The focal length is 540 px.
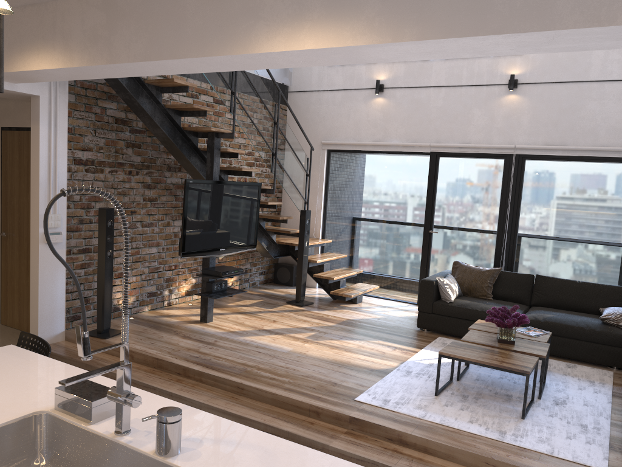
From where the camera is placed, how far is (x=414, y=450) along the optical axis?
136 inches

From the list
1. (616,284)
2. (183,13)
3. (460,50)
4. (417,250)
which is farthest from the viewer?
(417,250)

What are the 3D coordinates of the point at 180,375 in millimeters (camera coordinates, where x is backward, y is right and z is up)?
(-4448, -1076, -1103)

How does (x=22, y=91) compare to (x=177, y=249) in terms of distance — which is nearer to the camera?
(x=22, y=91)

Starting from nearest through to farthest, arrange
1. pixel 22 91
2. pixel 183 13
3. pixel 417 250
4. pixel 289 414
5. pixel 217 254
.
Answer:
pixel 183 13 → pixel 289 414 → pixel 22 91 → pixel 217 254 → pixel 417 250

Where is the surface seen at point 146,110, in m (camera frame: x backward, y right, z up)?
(-5.04, -1.54, 1.22)

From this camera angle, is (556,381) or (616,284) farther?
(616,284)

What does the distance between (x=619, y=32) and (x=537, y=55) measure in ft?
15.2

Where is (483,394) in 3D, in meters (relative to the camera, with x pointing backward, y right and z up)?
(-4.19, 1.34, -1.19)

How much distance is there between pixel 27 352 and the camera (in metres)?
2.48

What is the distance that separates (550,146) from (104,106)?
4.90 m

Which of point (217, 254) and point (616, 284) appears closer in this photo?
point (217, 254)

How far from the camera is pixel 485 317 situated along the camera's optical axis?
5569 mm

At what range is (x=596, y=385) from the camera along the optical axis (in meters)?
4.57

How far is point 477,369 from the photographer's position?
4.78m

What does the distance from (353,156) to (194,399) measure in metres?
4.57

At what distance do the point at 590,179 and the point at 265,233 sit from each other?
394cm

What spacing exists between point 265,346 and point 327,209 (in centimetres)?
326

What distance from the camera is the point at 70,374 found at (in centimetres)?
225

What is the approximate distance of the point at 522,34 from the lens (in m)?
2.21

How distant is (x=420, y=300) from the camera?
233 inches

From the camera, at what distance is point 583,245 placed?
6.26 meters

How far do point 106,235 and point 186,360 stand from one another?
1.42m
